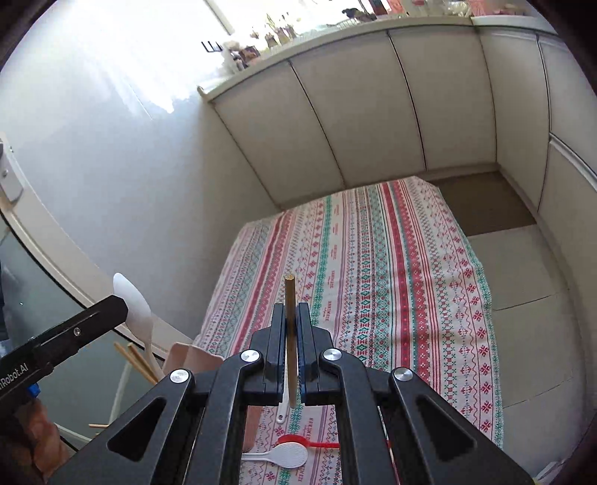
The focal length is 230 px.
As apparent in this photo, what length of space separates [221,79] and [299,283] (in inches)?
44.07

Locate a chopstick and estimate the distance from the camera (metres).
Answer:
(289,298), 0.111 metres

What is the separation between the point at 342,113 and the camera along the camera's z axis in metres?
0.78

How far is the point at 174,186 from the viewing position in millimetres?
655

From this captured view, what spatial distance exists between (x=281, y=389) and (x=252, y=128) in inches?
41.14

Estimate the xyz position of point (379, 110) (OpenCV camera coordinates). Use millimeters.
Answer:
(347, -557, 728)

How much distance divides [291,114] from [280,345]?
95.3 cm

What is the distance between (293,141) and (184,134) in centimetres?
46.4

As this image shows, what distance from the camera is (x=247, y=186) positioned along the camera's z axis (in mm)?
1024

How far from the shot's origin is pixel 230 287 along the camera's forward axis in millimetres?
561

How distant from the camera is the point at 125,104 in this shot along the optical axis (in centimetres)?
45.8

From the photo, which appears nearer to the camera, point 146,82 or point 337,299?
point 337,299

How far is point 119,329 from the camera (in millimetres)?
335

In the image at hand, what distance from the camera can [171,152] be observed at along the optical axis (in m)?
0.65

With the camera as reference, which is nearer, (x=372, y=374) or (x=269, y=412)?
(x=372, y=374)

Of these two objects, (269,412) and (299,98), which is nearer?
(269,412)

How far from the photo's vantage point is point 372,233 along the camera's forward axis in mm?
472

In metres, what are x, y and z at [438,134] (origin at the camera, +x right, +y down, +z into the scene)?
(0.618, -0.492, 0.720)
